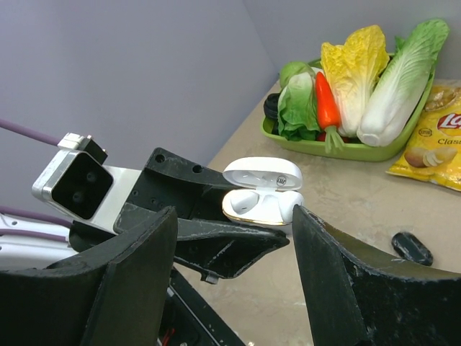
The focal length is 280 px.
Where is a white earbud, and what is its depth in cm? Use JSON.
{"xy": [243, 200], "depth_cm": 17.6}
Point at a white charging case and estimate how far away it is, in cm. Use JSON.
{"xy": [266, 176], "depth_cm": 17.5}
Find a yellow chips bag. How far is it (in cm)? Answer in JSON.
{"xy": [431, 158], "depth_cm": 50.8}
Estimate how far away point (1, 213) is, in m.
0.34
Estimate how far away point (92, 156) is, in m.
0.22
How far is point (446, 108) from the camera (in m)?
0.56
